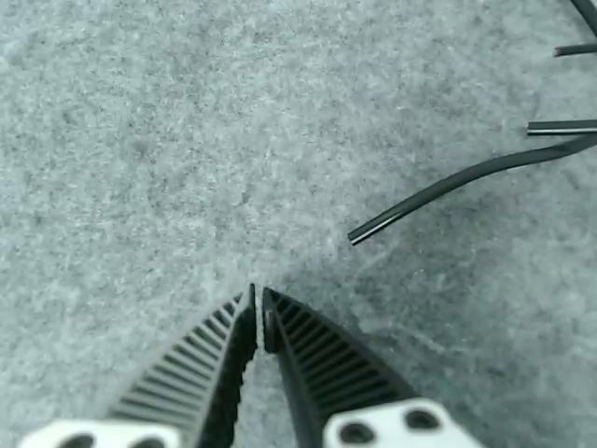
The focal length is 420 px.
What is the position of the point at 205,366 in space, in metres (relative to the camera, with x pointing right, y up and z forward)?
(-0.020, -0.032, 0.095)

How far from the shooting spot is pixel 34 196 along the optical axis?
0.170 metres

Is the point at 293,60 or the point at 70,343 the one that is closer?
the point at 70,343

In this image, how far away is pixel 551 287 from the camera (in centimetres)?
15.3

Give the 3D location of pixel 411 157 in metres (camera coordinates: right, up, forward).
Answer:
(0.046, 0.027, 0.169)

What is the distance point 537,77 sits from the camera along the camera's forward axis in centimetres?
17.8

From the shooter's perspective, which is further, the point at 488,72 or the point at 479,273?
the point at 488,72

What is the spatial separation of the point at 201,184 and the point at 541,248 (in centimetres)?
13.3

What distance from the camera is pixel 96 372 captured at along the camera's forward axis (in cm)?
15.0

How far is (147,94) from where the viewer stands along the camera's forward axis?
181mm

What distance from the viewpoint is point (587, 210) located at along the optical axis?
0.161 meters

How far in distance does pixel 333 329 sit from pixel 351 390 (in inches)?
0.84

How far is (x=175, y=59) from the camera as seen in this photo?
0.185 m

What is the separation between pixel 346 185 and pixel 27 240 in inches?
4.99

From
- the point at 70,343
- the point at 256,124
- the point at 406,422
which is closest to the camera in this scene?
the point at 406,422

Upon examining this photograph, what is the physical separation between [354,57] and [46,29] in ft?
0.464

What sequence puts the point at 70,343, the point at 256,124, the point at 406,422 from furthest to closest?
the point at 256,124, the point at 70,343, the point at 406,422

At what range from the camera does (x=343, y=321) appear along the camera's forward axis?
15.2cm

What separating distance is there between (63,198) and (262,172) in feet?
0.263

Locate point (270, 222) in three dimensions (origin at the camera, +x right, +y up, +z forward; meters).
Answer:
(-0.010, 0.001, 0.163)

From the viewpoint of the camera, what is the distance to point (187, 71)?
0.601 feet

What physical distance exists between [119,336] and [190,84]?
0.106m

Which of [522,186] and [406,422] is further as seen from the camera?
[522,186]
